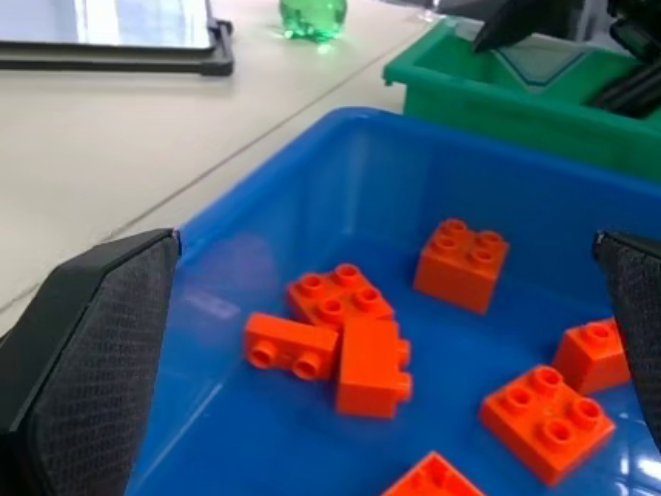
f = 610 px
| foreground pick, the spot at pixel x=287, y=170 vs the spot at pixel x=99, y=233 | spot at pixel x=287, y=170 |
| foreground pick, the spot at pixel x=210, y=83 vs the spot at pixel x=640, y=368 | spot at pixel x=640, y=368 |
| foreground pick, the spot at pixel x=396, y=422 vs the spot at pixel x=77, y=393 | spot at pixel x=77, y=393 |
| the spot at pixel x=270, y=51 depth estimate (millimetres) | 522 |
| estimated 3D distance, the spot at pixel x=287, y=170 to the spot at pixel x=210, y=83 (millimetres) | 248 |
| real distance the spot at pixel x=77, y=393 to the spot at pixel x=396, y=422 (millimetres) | 151 |
